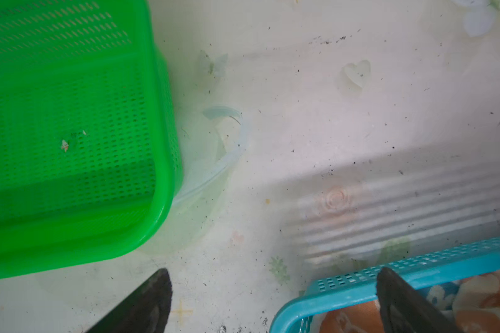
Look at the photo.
When adding a border on one side to centre the green basket @ [78, 89], which side is left without a border, left or right? right
If the hand sits mid-frame, which side of it, right or left, has less room to spare because of the green basket @ [78, 89]? left
Which side should I shove the pale butterfly @ [486, 1] from, left or right, so it slides out of the frame across the more distant side edge? right
